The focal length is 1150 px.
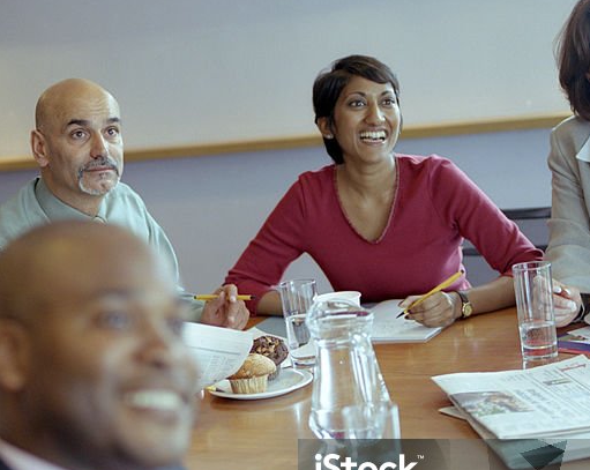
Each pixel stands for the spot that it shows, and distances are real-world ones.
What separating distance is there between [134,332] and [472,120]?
353cm

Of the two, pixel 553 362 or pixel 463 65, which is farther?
pixel 463 65

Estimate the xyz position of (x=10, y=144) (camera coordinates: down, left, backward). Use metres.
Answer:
(-0.41, 1.27, -5.08)

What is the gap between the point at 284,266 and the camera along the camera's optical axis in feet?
10.6

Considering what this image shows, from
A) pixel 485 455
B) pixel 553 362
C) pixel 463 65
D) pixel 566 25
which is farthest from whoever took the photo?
pixel 463 65

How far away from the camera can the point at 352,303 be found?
2.53 metres

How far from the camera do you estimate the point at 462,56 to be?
4337mm

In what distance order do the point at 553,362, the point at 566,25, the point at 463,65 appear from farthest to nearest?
the point at 463,65 > the point at 566,25 > the point at 553,362

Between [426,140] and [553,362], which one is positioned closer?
[553,362]

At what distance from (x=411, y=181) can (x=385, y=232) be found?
0.54 feet

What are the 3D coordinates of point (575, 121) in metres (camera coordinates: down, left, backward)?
(-0.27, -0.68, -2.92)

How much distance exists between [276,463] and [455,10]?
2.91 meters

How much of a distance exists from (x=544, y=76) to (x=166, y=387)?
11.5 feet

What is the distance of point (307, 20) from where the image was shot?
4.51m

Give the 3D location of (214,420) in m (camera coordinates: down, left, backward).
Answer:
(0.33, 0.14, -1.99)

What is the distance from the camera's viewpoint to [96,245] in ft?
3.17

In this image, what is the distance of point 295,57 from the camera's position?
4.56 m

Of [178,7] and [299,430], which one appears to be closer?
[299,430]

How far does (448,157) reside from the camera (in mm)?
4431

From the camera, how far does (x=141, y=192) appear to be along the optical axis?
4966mm

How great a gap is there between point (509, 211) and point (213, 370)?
2.37 m

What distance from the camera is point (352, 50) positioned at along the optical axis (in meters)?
4.49

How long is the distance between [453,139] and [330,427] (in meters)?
2.90
